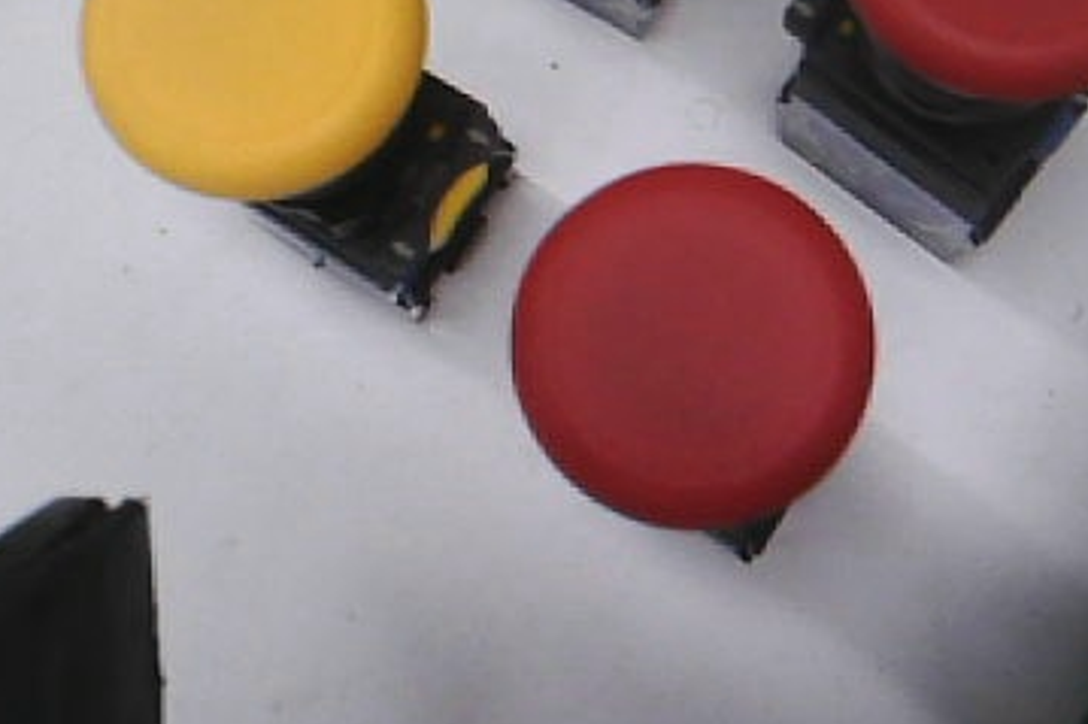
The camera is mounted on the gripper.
**Question:** If your eyes travel down the frame, which of the red button at (692, 313) or the yellow button at (256, 10) is the final one they meet?
[a] the yellow button [b] the red button
**Answer:** b

**Question:** Printed on a clear overhead transparency and flipped over, which side of the red button at (692, 313) would the yellow button at (256, 10) show up on, right or left?
[a] right [b] left
**Answer:** a

**Question:** In the camera image, is it false that the red button at (692, 313) isn't on the yellow button at (256, 10)'s left?
[a] yes [b] no
**Answer:** b

